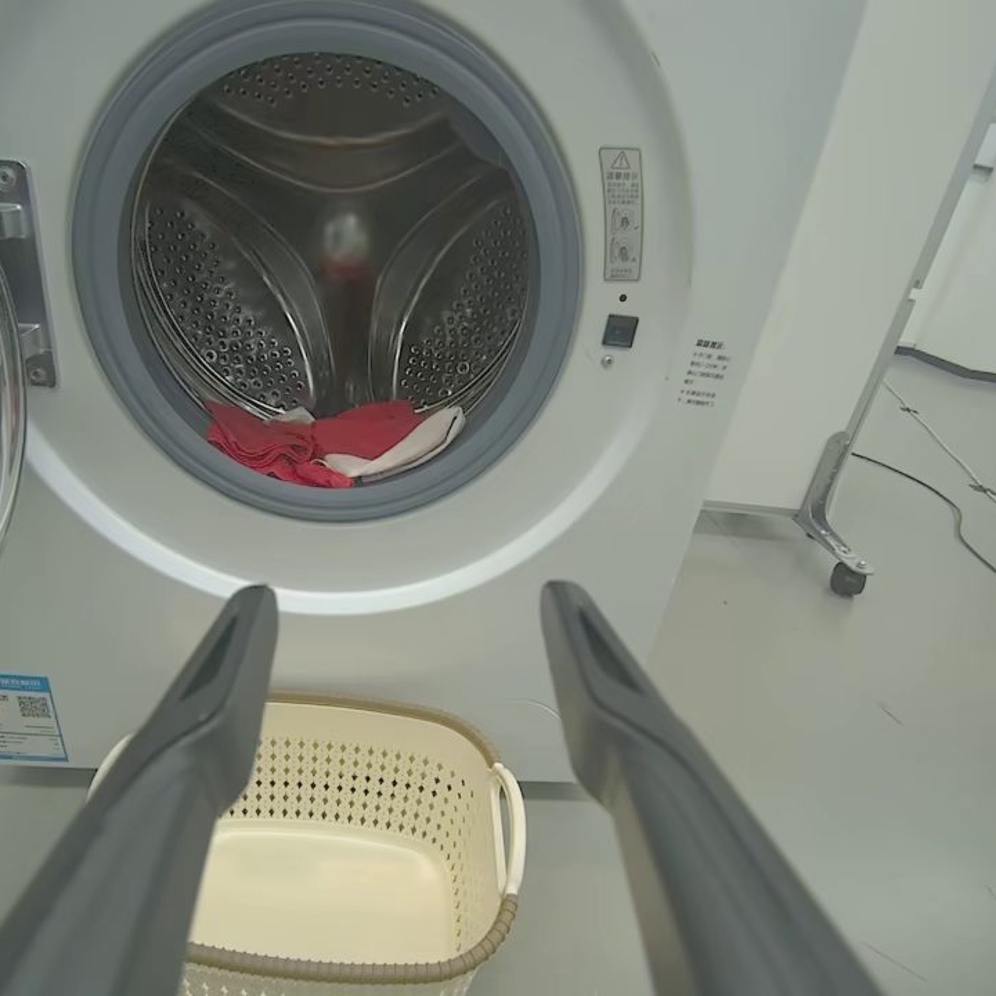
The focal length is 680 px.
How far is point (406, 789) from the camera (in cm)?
57.2
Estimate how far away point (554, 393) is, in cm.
47.1
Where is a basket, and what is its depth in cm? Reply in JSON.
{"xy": [361, 869], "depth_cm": 57.5}
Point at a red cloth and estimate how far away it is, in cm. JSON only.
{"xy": [275, 447], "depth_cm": 51.2}
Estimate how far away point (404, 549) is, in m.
0.531
